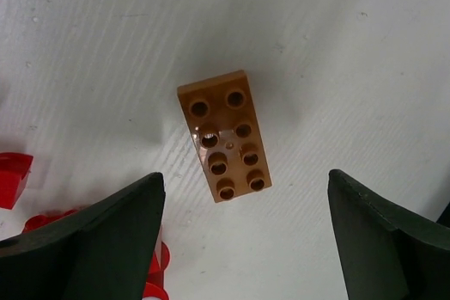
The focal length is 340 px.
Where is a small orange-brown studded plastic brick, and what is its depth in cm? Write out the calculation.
Location: (223, 136)
Edges: (195, 145), (258, 128)
Apparent span = sqrt((258 - 195)^2 + (145 - 128)^2) = 65 px
Physical span ≈ 3.0 cm
Depth = focal length * physical span / apparent span = 340 * 3.0 / 65 = 15.7 cm
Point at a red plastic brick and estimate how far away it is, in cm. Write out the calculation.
Location: (3, 180)
Edges: (7, 153), (7, 209)
Apparent span = 209 - 153 = 56 px
Physical span ≈ 2.4 cm
Depth = focal length * physical span / apparent span = 340 * 2.4 / 56 = 14.6 cm
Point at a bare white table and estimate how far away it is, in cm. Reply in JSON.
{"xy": [367, 30], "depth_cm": 16.0}
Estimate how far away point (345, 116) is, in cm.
18.0
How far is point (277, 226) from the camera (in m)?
0.208
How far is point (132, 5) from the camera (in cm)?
13.3
